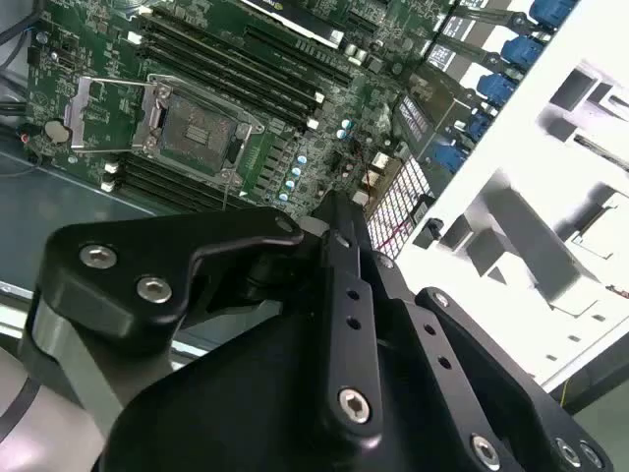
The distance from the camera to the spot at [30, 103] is 33 cm.
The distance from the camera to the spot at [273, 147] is 34 cm.
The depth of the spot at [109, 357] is 7 cm.
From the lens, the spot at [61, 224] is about 32 cm away.
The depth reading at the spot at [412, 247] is 22 cm.
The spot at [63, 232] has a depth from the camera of 7 cm.
